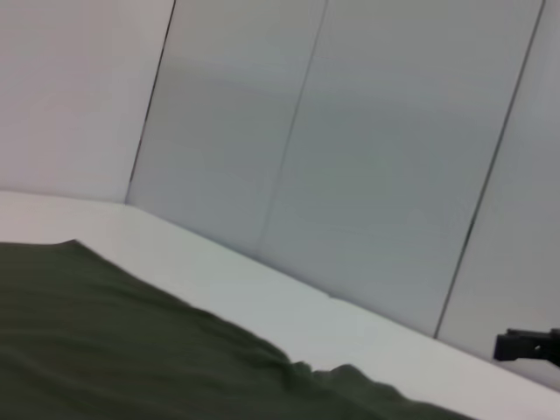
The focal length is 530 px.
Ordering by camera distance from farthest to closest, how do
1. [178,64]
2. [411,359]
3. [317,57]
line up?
[178,64] → [317,57] → [411,359]

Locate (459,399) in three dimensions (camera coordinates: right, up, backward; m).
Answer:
(0.211, -0.212, -0.611)

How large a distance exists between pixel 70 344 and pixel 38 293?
0.122 m

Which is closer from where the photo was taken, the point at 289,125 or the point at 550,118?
the point at 550,118

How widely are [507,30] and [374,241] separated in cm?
38.2

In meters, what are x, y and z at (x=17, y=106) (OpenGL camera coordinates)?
(-0.472, 0.198, -0.992)

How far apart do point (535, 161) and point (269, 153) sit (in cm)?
46.4

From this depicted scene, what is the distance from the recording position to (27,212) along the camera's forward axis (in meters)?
0.903

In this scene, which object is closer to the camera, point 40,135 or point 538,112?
point 538,112

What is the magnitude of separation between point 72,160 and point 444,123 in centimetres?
73.1

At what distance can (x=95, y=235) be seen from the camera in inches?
34.46

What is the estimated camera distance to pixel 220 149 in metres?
1.099

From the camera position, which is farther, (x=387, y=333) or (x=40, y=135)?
(x=40, y=135)

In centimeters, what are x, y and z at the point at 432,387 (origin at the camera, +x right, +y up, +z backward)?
(18.3, -20.1, -62.2)

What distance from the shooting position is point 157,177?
1190 mm

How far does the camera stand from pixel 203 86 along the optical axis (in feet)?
3.709

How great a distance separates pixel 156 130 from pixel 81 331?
75.9cm

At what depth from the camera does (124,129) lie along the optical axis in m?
1.180

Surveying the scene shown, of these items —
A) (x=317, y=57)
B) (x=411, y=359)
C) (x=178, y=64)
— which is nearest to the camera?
(x=411, y=359)

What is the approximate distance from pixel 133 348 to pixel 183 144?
0.715m

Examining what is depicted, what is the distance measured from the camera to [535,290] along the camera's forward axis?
2.524 ft

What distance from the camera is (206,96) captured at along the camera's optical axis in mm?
1125

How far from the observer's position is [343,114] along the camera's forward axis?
3.112 feet
